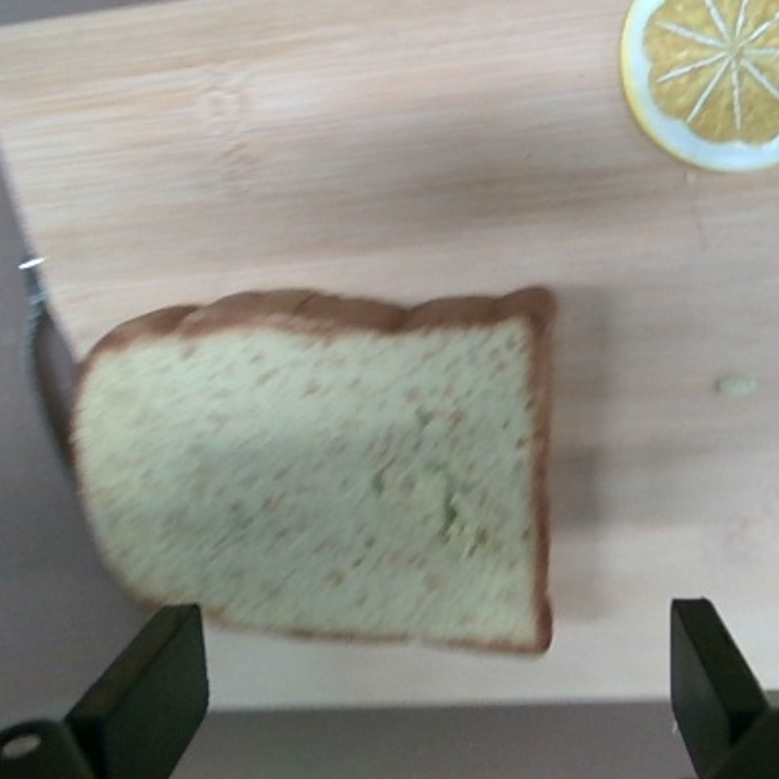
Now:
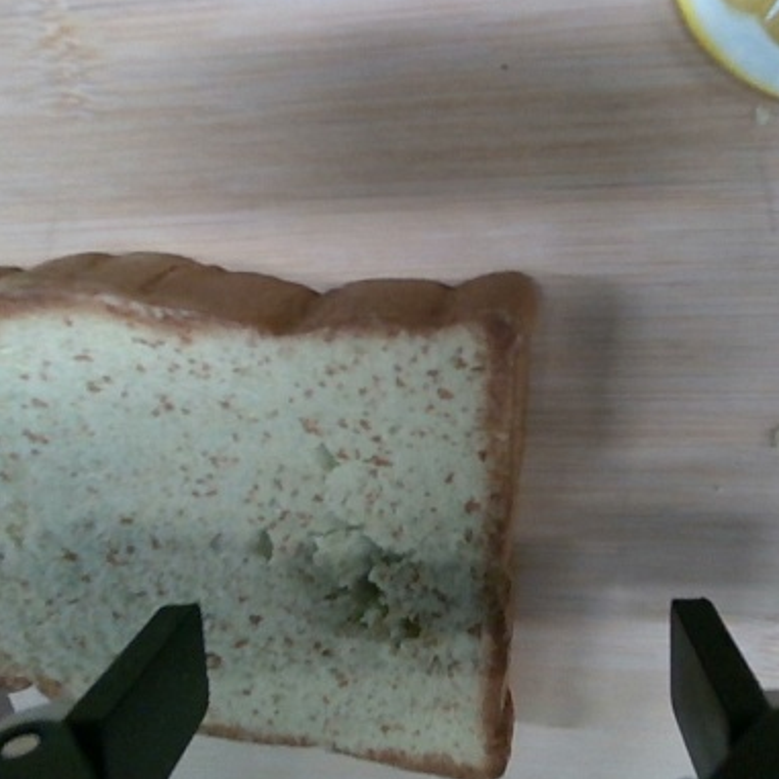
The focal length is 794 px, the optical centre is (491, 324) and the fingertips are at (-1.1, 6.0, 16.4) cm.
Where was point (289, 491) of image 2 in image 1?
[396, 443]
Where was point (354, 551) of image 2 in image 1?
[441, 483]
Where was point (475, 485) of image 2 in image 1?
[523, 428]
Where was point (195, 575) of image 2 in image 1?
[328, 512]
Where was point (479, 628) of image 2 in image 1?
[528, 533]
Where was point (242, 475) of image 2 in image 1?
[364, 434]
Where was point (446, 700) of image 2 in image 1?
[507, 591]
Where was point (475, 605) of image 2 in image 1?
[525, 516]
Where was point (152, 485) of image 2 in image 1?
[300, 446]
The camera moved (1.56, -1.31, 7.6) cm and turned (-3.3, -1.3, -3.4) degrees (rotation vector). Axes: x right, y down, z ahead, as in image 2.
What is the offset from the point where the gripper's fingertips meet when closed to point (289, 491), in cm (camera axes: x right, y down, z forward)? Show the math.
Match in image 1: (396, 443)
Lens distortion: small
With the camera's turn undone = (396, 443) rotated by (3.3, 1.3, 3.4) degrees = (409, 391)
Shift in x = 409 - 289 = 120 px
Pixels from centre = 409 - 491 = -82 px
Depth = (focal length · move right - pixels from centre · move ahead) / shift = (794 · 1.56 - (-82) · 7.6) / 120 = (1238.64 - (-623.2)) / 120 = 1861.84 / 120 = 15.5 cm
Right of the camera = (x - centre x) · depth / focal length = (289 - 491) · 15.5 / 794 = -3.9 cm
Down from the camera = (y - centre y) · depth / focal length = (491 - 324) · 15.5 / 794 = 3.3 cm
From the fingertips = (right, down, depth) - fingertips = (-3.9, 3.3, 15.5) - (-1.1, 6.0, 16.4) = (-2.8, -2.7, -0.9) cm
If I closed now, would that point be between the fingertips? no
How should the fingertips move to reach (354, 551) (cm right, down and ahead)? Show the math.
Match in image 1: (441, 483)
Lens distortion: small
With the camera's turn undone = (441, 483) rotated by (3.3, 1.3, 3.4) degrees = (452, 433)
Shift in y = 433 - 551 = -118 px
Pixels from centre = 433 - 324 = 109 px
Depth = (focal length · move down - pixels from centre · move ahead) / shift = (794 · (-1.31) - 109 · 7.6) / (-118) = (-1040.14 - 828.4) / (-118) = -1868.54 / (-118) = 15.8 cm
Right of the camera = (x - centre x) · depth / focal length = (354 - 491) · 15.8 / 794 = -2.7 cm
Down from the camera = (y - centre y) · depth / focal length = (551 - 324) · 15.8 / 794 = 4.5 cm
From the fingertips = (right, down, depth) - fingertips = (-2.7, 4.5, 15.8) - (-1.1, 6.0, 16.4) = (-1.6, -1.5, -0.6) cm
If I closed now, would that point be between the fingertips? maybe
